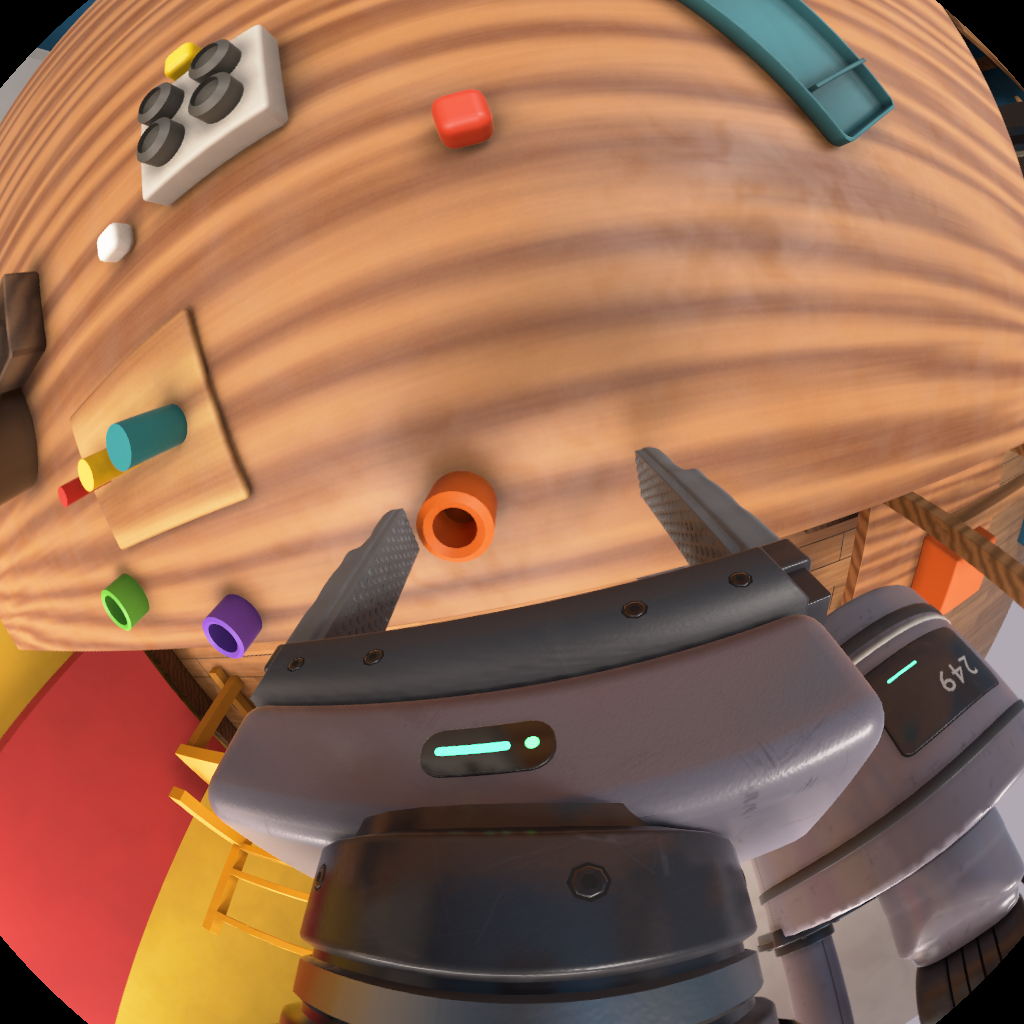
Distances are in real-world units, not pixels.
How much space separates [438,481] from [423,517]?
28 millimetres

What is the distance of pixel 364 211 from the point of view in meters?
0.153

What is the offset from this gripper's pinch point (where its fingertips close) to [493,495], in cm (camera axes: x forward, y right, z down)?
(2.3, -1.4, -0.4)

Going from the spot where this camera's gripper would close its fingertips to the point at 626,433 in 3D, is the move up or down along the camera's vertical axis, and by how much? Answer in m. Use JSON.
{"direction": "up", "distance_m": 0.036}

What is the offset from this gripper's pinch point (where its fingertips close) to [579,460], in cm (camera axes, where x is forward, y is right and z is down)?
(2.1, 3.1, -2.2)

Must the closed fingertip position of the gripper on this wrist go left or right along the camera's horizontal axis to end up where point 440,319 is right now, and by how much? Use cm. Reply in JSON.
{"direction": "left", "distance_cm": 4.0}

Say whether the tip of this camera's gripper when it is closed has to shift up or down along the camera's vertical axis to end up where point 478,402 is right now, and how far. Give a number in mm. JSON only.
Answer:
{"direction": "up", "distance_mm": 50}

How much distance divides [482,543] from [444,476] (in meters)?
0.044

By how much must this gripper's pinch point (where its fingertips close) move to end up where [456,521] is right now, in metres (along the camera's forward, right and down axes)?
(0.034, -0.035, 0.010)

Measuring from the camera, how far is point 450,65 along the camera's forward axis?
114 mm

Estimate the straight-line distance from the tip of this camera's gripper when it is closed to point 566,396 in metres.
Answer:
0.058

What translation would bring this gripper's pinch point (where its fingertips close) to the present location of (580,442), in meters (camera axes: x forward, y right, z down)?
(0.017, 0.031, -0.031)

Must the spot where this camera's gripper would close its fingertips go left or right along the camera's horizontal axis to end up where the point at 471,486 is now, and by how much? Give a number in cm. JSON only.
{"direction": "left", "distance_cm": 2.4}

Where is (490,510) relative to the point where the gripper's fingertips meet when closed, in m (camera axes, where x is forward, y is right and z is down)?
(0.004, -0.015, 0.004)

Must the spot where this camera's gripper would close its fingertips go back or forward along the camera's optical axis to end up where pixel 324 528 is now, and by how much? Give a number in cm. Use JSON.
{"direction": "forward", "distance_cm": 4.0}

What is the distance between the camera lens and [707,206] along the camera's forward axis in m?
0.147

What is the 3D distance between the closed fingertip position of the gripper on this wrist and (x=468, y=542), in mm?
35

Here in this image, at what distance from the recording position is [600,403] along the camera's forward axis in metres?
0.194

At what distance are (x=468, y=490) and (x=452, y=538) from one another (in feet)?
0.099

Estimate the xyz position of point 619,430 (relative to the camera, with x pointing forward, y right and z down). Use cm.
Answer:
(19.9, 5.6, -4.2)
